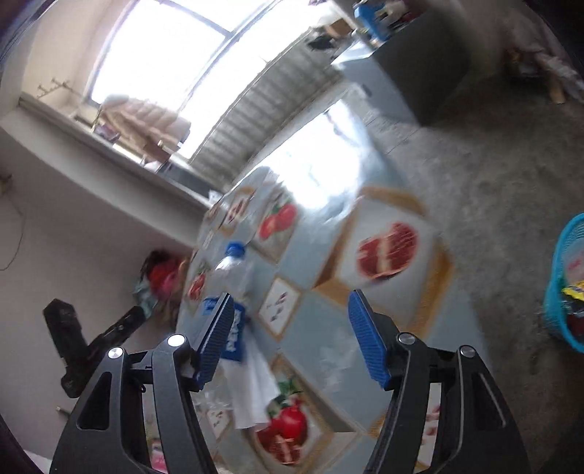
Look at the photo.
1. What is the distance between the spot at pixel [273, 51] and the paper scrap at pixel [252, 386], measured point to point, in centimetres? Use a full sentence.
The real-world distance between the spot at pixel [273, 51] and the paper scrap at pixel [252, 386] is approximately 234.9 cm.
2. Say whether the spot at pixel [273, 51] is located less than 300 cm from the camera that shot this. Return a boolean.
true
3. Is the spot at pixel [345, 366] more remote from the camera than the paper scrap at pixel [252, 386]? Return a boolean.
false
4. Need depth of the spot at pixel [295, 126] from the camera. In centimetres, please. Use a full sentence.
The spot at pixel [295, 126] appears at a camera distance of 192.7 cm.
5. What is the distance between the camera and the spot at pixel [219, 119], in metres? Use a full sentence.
The spot at pixel [219, 119] has a depth from the camera of 2.063 m.
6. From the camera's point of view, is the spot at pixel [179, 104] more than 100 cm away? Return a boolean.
true
